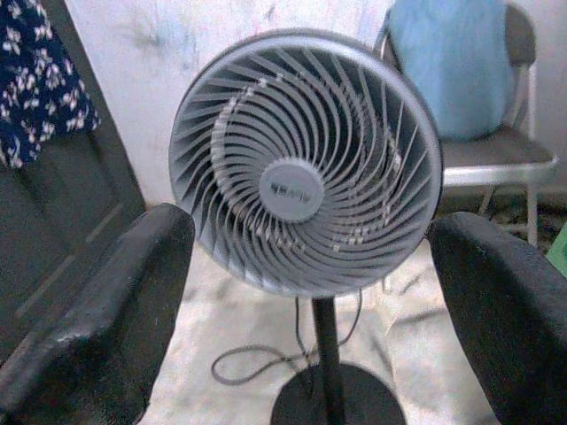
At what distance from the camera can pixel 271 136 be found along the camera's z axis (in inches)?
12.66

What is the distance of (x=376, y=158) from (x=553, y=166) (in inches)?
29.58

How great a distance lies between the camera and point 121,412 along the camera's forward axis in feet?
0.218

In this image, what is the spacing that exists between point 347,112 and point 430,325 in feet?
2.726

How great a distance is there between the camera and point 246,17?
1101mm

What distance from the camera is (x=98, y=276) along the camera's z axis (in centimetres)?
6.5

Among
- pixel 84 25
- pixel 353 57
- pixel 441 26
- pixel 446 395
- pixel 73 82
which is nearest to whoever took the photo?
pixel 353 57

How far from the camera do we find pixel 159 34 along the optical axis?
1.165 meters

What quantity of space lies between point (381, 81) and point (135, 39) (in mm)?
1153

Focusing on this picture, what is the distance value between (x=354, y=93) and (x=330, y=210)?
10.7 cm

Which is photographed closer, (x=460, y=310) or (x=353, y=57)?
(x=460, y=310)

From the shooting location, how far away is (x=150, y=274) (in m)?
0.071

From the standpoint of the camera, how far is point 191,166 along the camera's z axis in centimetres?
34.9

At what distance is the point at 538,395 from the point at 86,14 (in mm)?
1455

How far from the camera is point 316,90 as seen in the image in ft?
1.004

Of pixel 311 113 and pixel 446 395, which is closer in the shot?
pixel 311 113

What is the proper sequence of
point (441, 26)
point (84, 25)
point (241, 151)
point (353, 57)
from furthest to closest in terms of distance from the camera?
point (84, 25) > point (441, 26) > point (241, 151) > point (353, 57)

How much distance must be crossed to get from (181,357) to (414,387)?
23.35 inches

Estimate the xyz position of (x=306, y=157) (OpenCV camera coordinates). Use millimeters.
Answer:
(21, -46, 320)

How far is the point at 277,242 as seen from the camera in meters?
0.371

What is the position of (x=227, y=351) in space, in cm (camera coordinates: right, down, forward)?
(-14.7, 38.1, 97.2)

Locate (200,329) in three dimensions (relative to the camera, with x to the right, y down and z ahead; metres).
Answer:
(-0.234, 0.347, 1.041)
